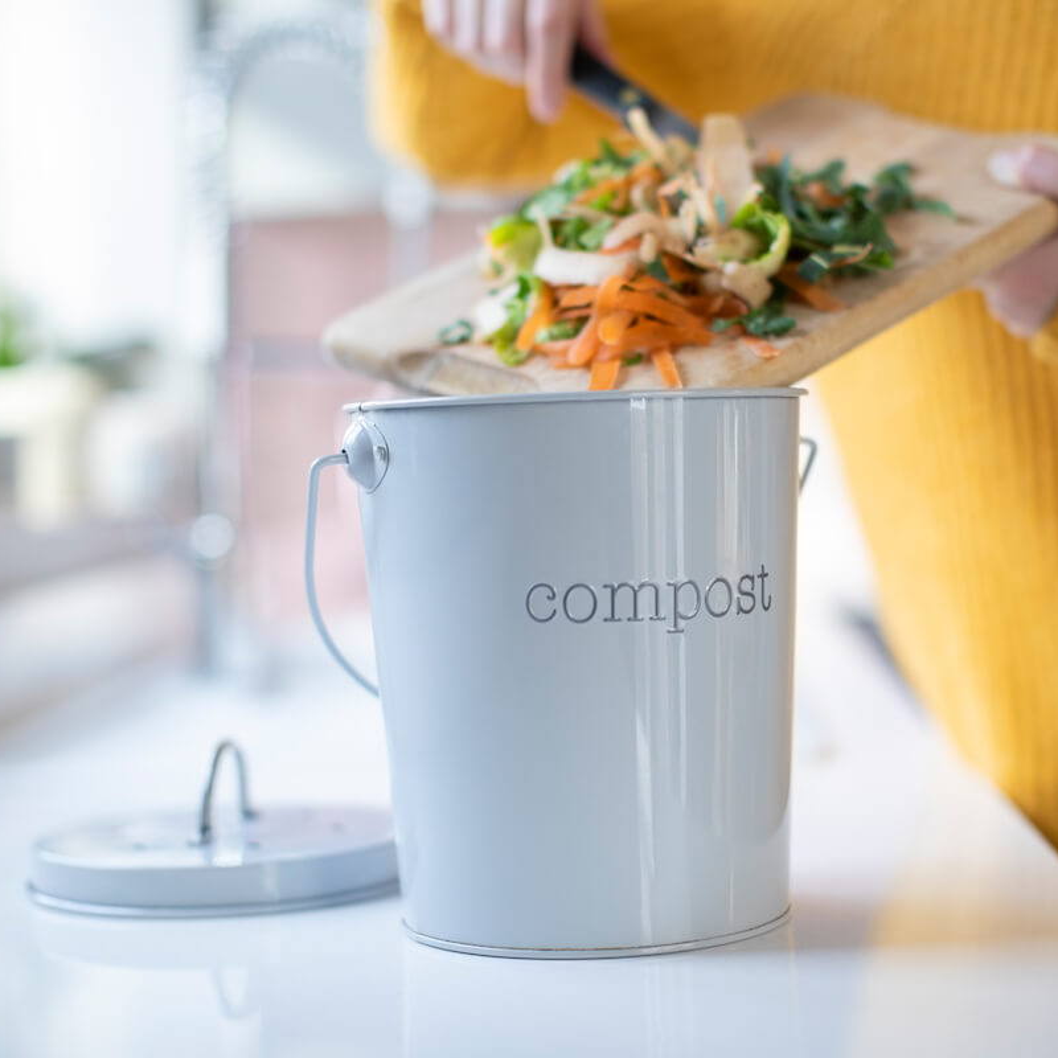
Find the depth of the bin lid. I need it in cm.
Answer: 88.8
Find the depth of the point at 692,351. I need it in cm.
Answer: 85.7
Find the depth of the white onion slice at 579,265. I need it in cm.
Answer: 87.3
Find the depth of the point at 451,475. I need it in cm.
Answer: 78.8
Find the depth of the point at 446,497. I need it in cm.
Answer: 79.0
Find the depth of the point at 660,491. I need it in cm.
Answer: 78.0
